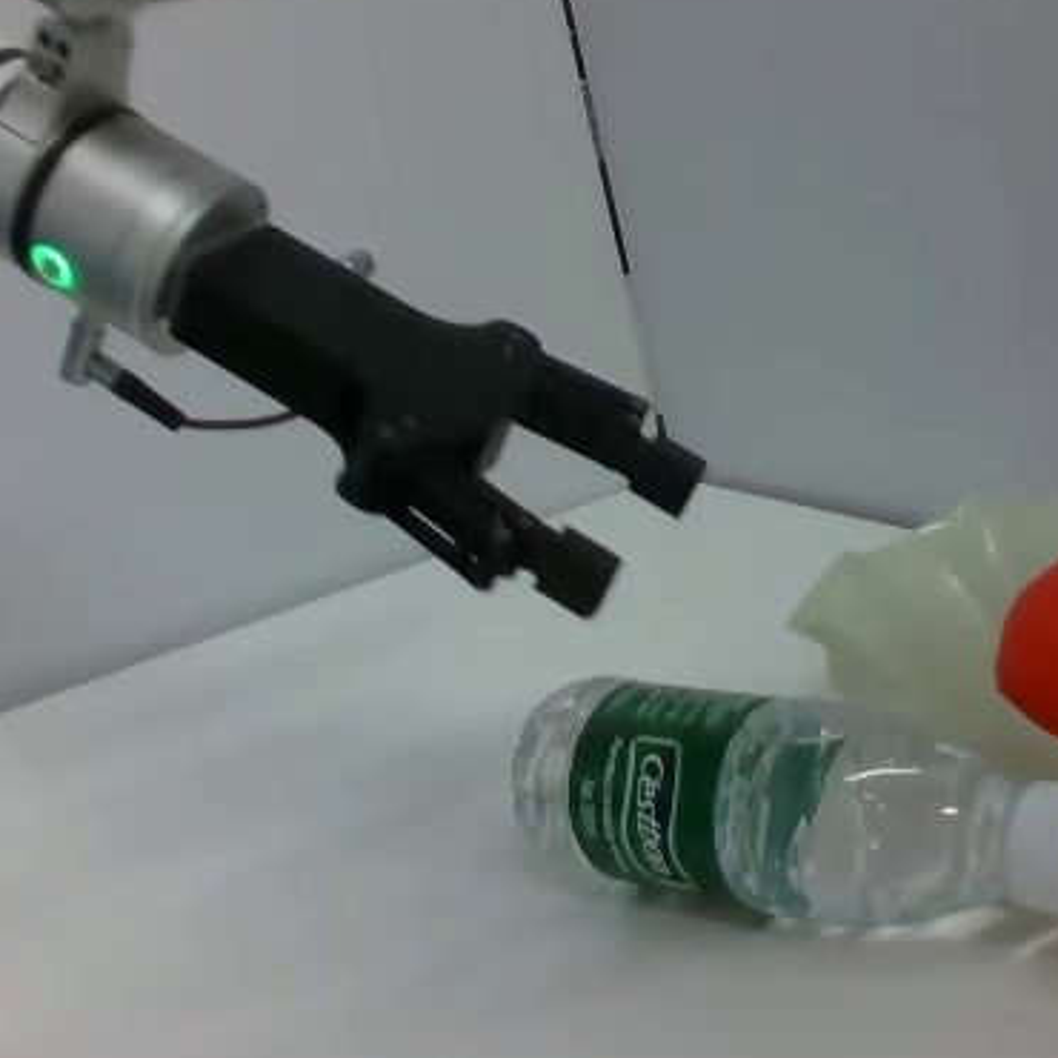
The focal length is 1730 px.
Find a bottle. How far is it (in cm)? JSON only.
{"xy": [804, 802], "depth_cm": 45.8}
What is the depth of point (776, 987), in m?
0.460
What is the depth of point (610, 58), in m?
0.915
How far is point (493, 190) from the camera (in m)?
0.935
